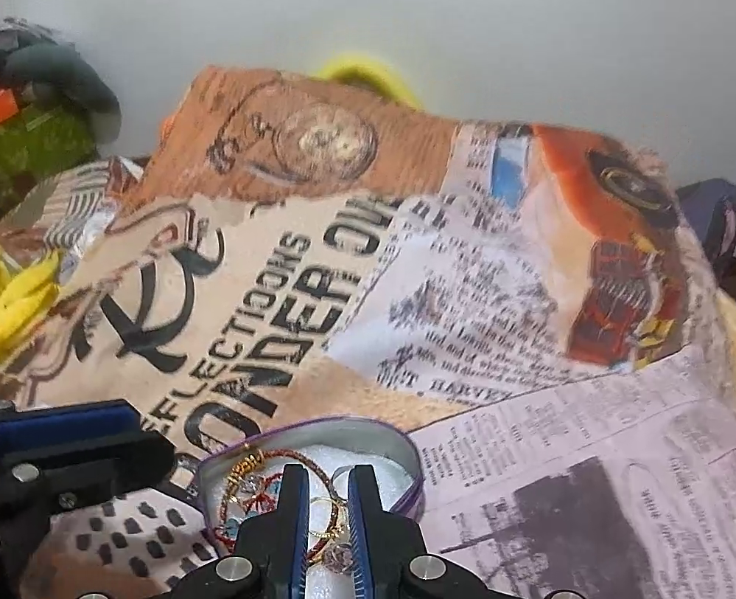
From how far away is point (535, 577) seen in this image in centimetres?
16.3

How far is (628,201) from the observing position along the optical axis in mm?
519

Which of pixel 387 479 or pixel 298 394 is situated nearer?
pixel 387 479

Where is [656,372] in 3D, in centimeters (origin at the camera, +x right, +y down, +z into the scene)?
(20.5, 4.3, 27.1)

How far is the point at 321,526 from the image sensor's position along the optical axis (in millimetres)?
174

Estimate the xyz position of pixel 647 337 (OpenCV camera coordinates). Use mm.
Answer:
(222, 21, 312)

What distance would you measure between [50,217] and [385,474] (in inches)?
40.68

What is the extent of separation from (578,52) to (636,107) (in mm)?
237

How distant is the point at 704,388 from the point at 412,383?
8.82 inches

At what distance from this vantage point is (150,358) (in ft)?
0.84

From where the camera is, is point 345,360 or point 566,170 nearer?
point 345,360

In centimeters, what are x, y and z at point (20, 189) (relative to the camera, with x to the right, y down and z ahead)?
(-98.9, -36.9, 101.9)

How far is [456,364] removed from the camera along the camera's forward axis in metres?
0.27

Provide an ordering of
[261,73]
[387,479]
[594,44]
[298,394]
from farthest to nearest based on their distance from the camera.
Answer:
1. [594,44]
2. [261,73]
3. [298,394]
4. [387,479]

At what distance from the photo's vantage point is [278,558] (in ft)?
0.25

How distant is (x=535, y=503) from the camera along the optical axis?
194 millimetres

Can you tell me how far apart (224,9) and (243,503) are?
1.45m

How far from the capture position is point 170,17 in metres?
1.18

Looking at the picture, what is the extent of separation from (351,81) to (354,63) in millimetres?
58

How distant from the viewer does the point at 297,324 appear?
28.6cm

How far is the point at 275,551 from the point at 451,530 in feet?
0.45

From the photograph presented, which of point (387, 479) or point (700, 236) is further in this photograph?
point (700, 236)

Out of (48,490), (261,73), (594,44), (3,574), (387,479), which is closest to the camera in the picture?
(3,574)
